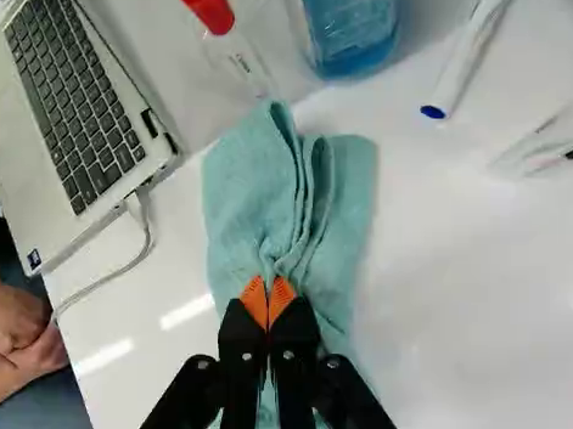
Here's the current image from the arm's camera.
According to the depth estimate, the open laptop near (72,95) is 12 inches from the camera.
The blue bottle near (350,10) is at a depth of 7 inches.
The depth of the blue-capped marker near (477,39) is 8 inches.
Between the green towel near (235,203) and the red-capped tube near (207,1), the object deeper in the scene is the green towel.
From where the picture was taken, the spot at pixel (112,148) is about 11 inches away.
